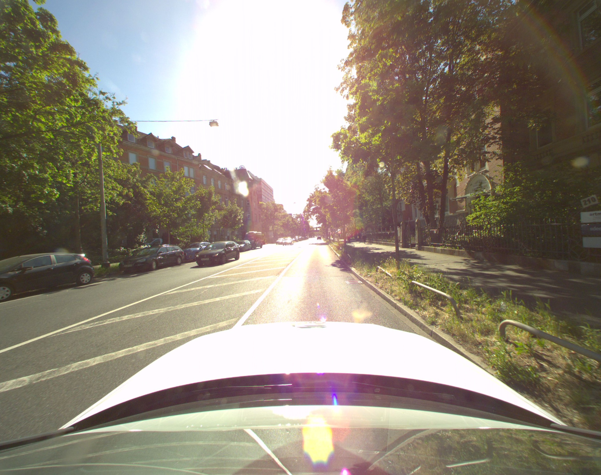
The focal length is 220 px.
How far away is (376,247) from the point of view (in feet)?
65.5

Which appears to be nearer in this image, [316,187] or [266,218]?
[316,187]

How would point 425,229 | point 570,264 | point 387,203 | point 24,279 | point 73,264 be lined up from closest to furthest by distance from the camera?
point 570,264, point 24,279, point 73,264, point 425,229, point 387,203

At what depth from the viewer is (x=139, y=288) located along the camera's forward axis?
7.62 meters

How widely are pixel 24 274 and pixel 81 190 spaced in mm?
8906

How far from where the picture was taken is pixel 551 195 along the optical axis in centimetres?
831

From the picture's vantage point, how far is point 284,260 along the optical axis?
49.3 ft

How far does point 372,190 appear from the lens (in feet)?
110

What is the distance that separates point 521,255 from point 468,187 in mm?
11441

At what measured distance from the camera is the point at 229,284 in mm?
7463

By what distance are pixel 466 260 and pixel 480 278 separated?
142 inches

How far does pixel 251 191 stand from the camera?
60.8 meters

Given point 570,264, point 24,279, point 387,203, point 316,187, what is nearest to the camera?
point 570,264

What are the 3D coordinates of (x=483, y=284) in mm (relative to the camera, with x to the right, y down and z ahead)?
(4151, 1112, 5220)

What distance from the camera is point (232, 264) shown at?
14045mm

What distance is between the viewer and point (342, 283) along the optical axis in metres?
7.49

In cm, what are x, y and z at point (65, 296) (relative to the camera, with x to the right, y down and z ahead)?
(-776, 191, 730)

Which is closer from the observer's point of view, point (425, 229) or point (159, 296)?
point (159, 296)

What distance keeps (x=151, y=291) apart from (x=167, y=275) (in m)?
4.09

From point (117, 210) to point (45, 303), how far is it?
64.0 feet

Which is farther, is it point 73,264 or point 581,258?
point 73,264

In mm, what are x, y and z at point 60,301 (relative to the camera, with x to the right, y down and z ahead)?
(-6914, 1833, 6363)

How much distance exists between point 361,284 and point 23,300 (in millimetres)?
10723
